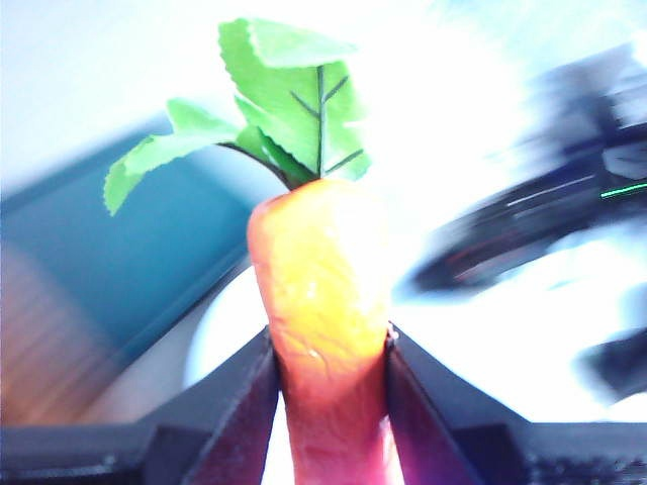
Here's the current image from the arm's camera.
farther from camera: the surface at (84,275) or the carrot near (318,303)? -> surface at (84,275)
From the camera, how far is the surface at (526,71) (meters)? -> 0.650
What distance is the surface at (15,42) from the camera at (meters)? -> 0.420
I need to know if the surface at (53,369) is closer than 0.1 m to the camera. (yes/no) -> no
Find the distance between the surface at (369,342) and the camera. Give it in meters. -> 0.113
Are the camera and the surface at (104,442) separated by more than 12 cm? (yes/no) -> no
